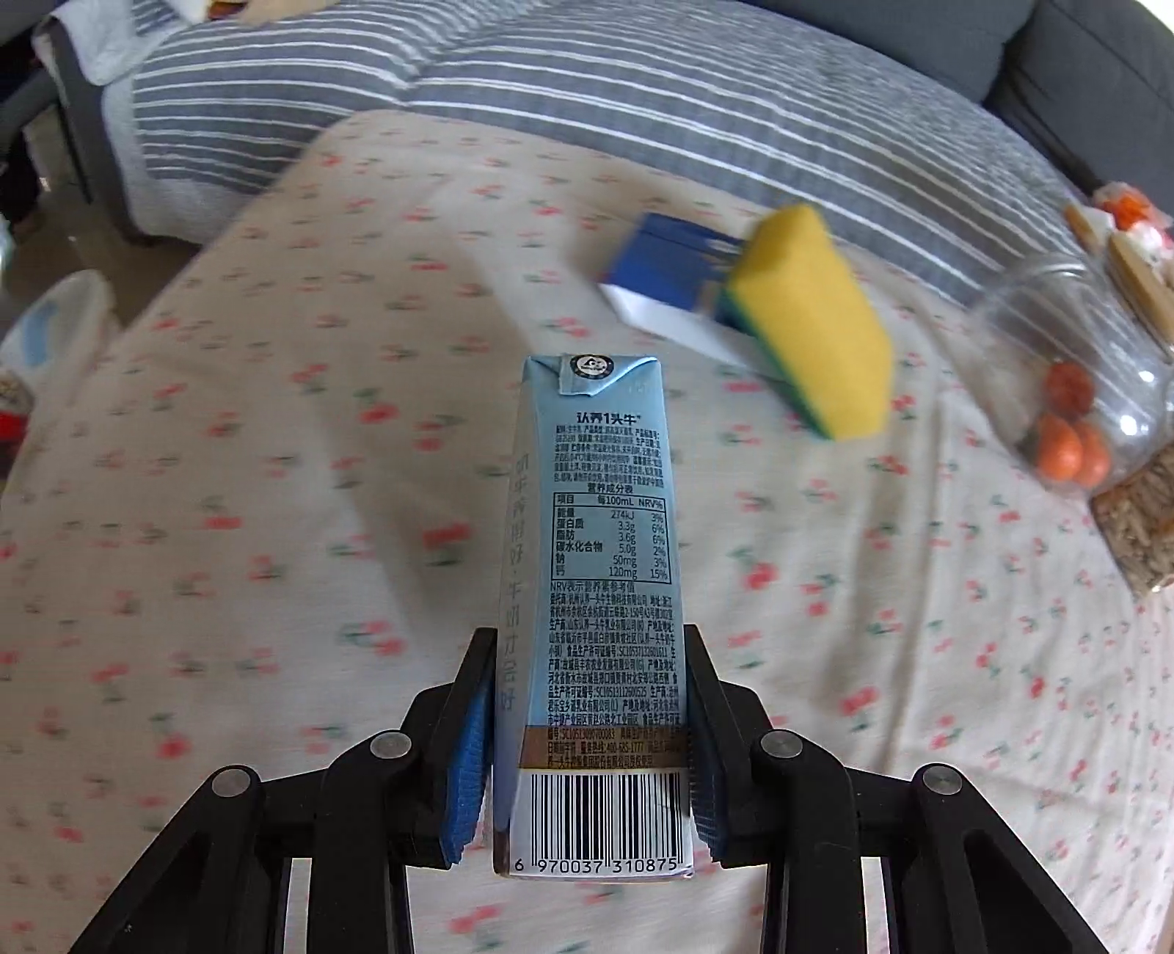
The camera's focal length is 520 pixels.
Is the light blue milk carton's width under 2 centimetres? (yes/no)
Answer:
no
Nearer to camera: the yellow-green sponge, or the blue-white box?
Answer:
the yellow-green sponge
